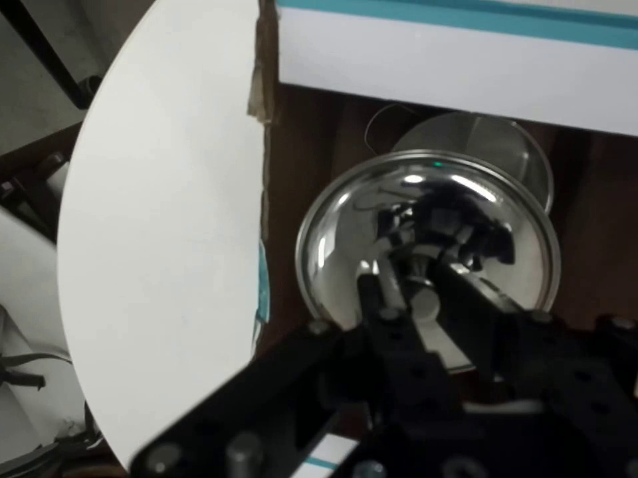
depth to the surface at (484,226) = 16.2 centimeters
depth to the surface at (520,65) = 15.7 centimeters
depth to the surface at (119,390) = 53.2 centimeters
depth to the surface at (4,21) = 118.5 centimeters
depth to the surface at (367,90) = 17.7 centimeters
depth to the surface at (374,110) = 33.4 centimeters
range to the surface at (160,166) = 39.6 centimeters
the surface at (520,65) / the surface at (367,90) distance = 5.2 centimeters
